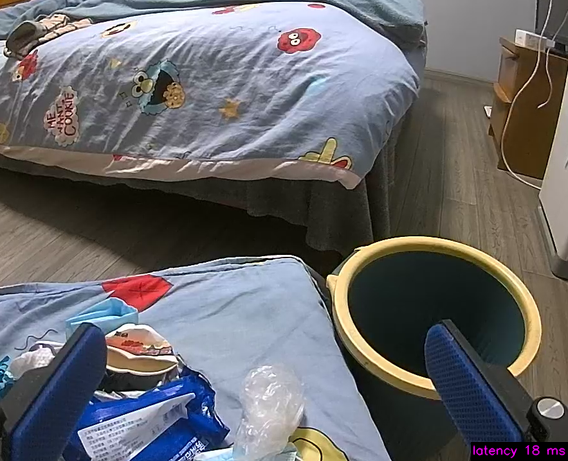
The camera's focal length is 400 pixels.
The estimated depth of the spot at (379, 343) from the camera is 23.8 inches.
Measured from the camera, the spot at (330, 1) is 29.7 inches away.
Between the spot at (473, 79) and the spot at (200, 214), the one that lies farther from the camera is the spot at (473, 79).
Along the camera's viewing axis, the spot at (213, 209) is 42.5 inches out.
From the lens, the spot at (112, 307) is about 15.6 inches away.
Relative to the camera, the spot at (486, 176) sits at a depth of 52.8 inches.
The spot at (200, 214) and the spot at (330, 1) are 25.3 inches apart.
